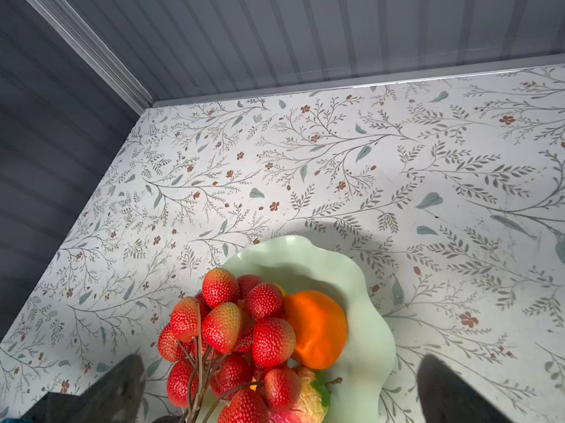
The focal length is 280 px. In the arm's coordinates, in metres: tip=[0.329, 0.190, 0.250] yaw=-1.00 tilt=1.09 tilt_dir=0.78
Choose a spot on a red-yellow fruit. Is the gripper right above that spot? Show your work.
Red-yellow fruit: at (298, 408)
Spot straight below the gripper: (359, 391)
Gap right in the picture ≈ -0.056 m
Gap up in the picture ≈ -0.011 m
Picture right, in the arm's axes = (cos(yaw), sin(yaw)) = (cos(-1.00), sin(-1.00)) = (0.540, -0.841)
Picture up, in the arm's axes = (-sin(yaw), cos(yaw)) = (0.841, 0.540)
Move = gap right × picture right + gap up × picture up = -0.056 × (0.540, -0.841) + (-0.011) × (0.841, 0.540) = (-0.039, 0.041) m
Target = tip + move = (0.329, 0.190) + (-0.039, 0.041) = (0.290, 0.231) m
Distance to move = √((-0.039)² + 0.041²) = 0.057 m
Lined up (within 0.02 m)? 0.057 ≥ 0.02, so no
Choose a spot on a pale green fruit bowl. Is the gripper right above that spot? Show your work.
Pale green fruit bowl: at (370, 357)
Spot straight below the gripper: (359, 391)
Gap right in the picture ≈ 0.014 m
Gap up in the picture ≈ 0.025 m
Picture right, in the arm's axes = (cos(yaw), sin(yaw)) = (cos(-1.00), sin(-1.00)) = (0.540, -0.841)
Picture up, in the arm's axes = (-sin(yaw), cos(yaw)) = (0.841, 0.540)
Move = gap right × picture right + gap up × picture up = 0.014 × (0.540, -0.841) + 0.025 × (0.841, 0.540) = (0.029, 0.002) m
Target = tip + move = (0.329, 0.190) + (0.029, 0.002) = (0.358, 0.192) m
Distance to move = √(0.029² + 0.002²) = 0.029 m
Lined up (within 0.02 m)? 0.029 ≥ 0.02, so no
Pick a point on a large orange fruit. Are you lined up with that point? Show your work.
Large orange fruit: at (317, 329)
Spot straight below the gripper: (359, 391)
Gap right in the picture ≈ -0.028 m
Gap up in the picture ≈ 0.048 m
Picture right, in the arm's axes = (cos(yaw), sin(yaw)) = (cos(-1.00), sin(-1.00)) = (0.540, -0.841)
Picture up, in the arm's axes = (-sin(yaw), cos(yaw)) = (0.841, 0.540)
Move = gap right × picture right + gap up × picture up = -0.028 × (0.540, -0.841) + 0.048 × (0.841, 0.540) = (0.025, 0.049) m
Target = tip + move = (0.329, 0.190) + (0.025, 0.049) = (0.354, 0.239) m
Distance to move = √(0.025² + 0.049²) = 0.055 m
Lined up (within 0.02 m)? 0.055 ≥ 0.02, so no
